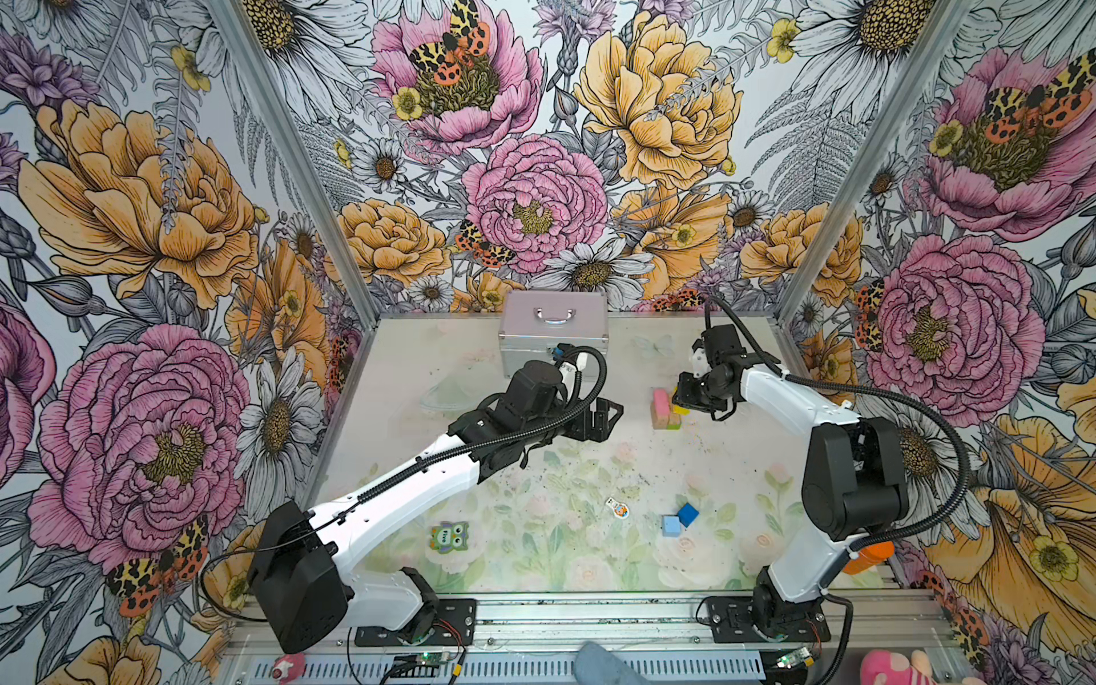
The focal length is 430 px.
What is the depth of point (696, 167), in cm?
94.9
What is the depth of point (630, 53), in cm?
79.3
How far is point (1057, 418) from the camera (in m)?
0.594
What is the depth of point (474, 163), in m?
0.942
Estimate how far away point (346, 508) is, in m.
0.446
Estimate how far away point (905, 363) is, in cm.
84.8
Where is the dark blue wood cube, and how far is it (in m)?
(687, 514), 0.861 m
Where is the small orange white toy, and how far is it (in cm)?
(621, 510), 86.9 cm
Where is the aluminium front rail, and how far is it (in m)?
(515, 640), 0.747 m
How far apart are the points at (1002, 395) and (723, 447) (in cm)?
46.4
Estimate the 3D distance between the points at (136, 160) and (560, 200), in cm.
71.8
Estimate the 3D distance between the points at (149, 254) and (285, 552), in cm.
46.4
